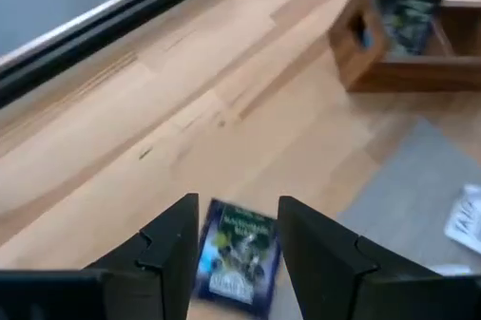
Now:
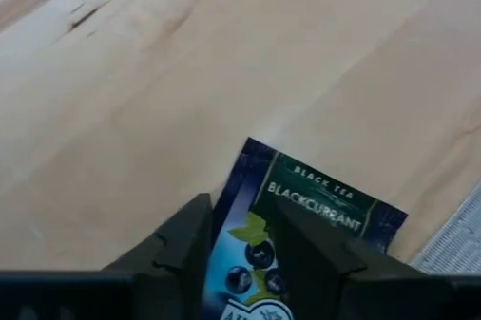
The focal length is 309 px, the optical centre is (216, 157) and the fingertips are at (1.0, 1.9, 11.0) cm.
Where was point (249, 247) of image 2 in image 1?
[220, 249]
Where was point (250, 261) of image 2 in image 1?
[221, 255]
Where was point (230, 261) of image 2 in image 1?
[211, 257]
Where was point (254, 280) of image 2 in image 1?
[223, 264]
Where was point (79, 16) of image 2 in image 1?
[144, 152]
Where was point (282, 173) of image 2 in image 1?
[230, 212]
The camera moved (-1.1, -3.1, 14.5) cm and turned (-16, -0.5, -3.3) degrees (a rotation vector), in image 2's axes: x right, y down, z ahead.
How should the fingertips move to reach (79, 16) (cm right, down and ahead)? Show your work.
Same point in image 1: (144, 152)
Lens distortion: small
With the camera's turn undone = (144, 152) rotated by (16, 0.5, 3.3) degrees = (147, 59)
Disparity in x = 147 - 79 = 68 px
Pixels from centre = 147 - 216 = -69 px
Depth = (focal length * move right - pixels from centre * move ahead) / disparity = (309 * (-1.1) - (-69) * 14.5) / 68 = (-339.9 - (-1000.5)) / 68 = 660.6 / 68 = 9.7 cm
Right of the camera = (x - centre x) * depth / focal length = (79 - 216) * 9.7 / 309 = -4.3 cm
Down from the camera = (y - centre y) * depth / focal length = (16 - 157) * 9.7 / 309 = -4.4 cm
Offset = (right, down, depth) - fingertips = (-4.3, -4.4, 9.7) - (1.0, 1.9, 11.0) = (-5.3, -6.3, -1.3) cm
Between the fingers? no
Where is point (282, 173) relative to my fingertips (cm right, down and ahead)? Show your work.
Same point in image 1: (230, 212)
Lens distortion: small
With the camera's turn undone = (230, 212) rotated by (16, 0.5, 3.3) degrees = (232, 126)
Disparity in x = 232 - 282 = -50 px
Pixels from centre = 232 - 216 = 16 px
Depth = (focal length * move right - pixels from centre * move ahead) / disparity = (309 * (-1.1) - 16 * 14.5) / (-50) = (-339.9 - 232) / (-50) = -571.9 / (-50) = 11.4 cm
Right of the camera = (x - centre x) * depth / focal length = (282 - 216) * 11.4 / 309 = 2.4 cm
Down from the camera = (y - centre y) * depth / focal length = (173 - 157) * 11.4 / 309 = 0.6 cm
Offset = (right, down, depth) - fingertips = (2.4, 0.6, 11.4) - (1.0, 1.9, 11.0) = (1.4, -1.3, 0.4) cm
Between the fingers? maybe
